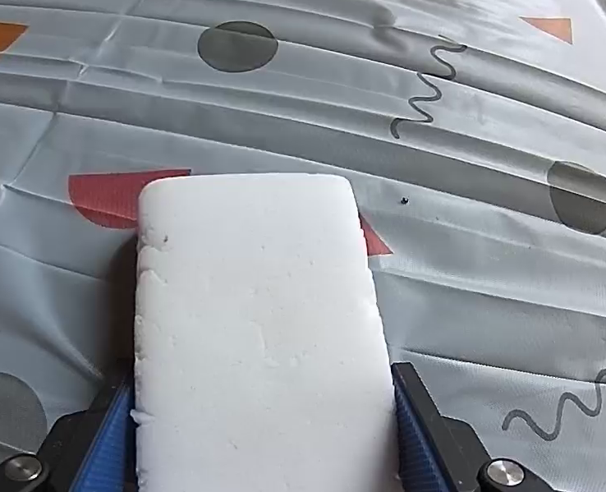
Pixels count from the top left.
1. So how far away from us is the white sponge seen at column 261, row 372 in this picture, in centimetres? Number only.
10.5
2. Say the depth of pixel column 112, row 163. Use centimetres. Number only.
14.8
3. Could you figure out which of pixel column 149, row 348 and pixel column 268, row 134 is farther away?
pixel column 268, row 134
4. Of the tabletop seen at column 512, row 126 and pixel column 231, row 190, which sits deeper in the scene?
tabletop seen at column 512, row 126
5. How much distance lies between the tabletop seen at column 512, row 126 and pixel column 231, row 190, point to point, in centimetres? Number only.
11.2
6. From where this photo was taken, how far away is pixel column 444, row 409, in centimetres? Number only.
12.2
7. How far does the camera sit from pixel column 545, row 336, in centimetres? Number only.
13.4
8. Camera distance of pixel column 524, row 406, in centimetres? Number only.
12.3
